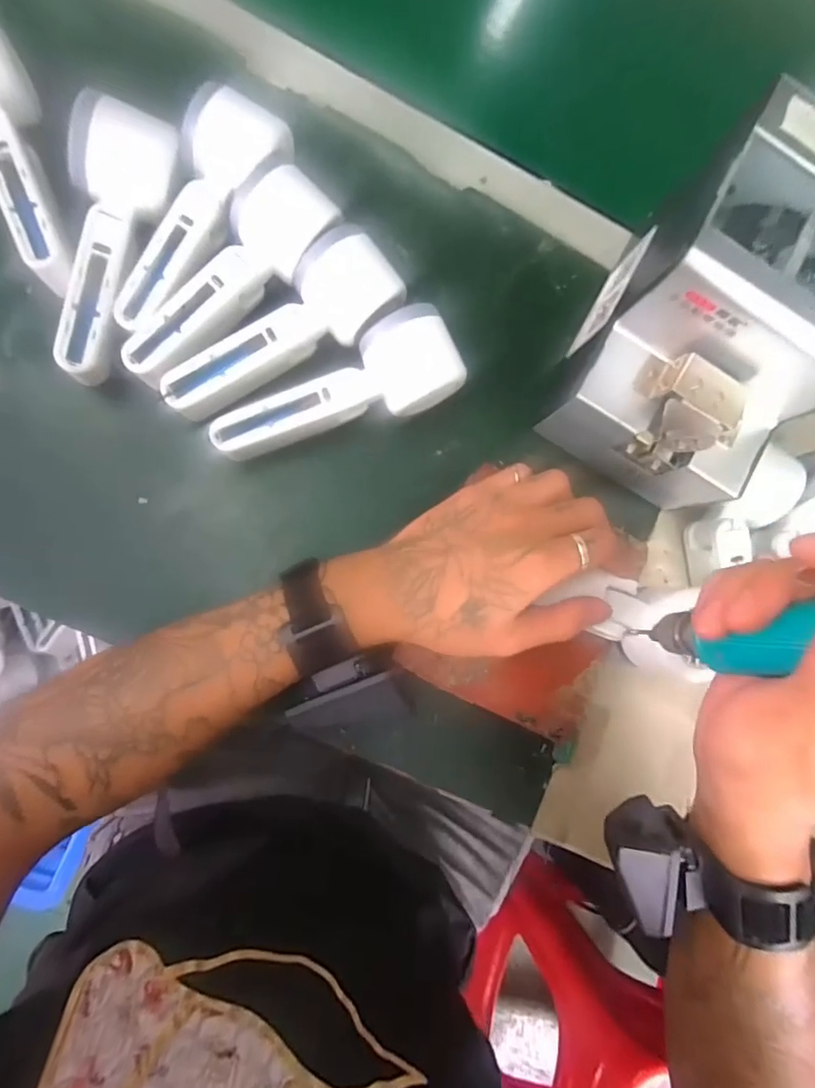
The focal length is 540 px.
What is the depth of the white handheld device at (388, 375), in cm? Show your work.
Opposite edges: (224, 456), (445, 323)
Real size ≈ 17.1 cm
Size in the image = √((445 - 224)² + (456 - 323)²) = 258 px
Depth = focal length · real size / size in the image = 540 · 17.1 / 258 = 35.8 cm
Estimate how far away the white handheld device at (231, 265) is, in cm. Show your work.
Opposite edges: (312, 183), (135, 375)
Real size ≈ 16.8 cm
Size in the image = √((312 - 135)² + (375 - 183)²) = 261 px
Depth = focal length · real size / size in the image = 540 · 16.8 / 261 = 34.8 cm
